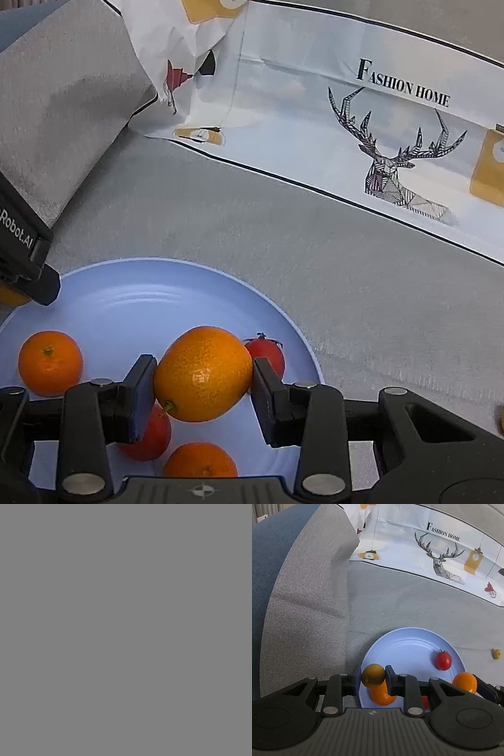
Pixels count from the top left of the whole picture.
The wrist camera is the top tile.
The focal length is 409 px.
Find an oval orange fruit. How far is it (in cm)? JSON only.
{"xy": [203, 371], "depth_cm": 12.0}
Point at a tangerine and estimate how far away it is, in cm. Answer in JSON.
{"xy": [51, 361], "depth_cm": 20.4}
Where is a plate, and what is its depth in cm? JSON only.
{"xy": [126, 301], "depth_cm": 26.9}
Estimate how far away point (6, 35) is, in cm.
29.5
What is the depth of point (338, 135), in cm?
49.6
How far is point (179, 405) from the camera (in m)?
0.119
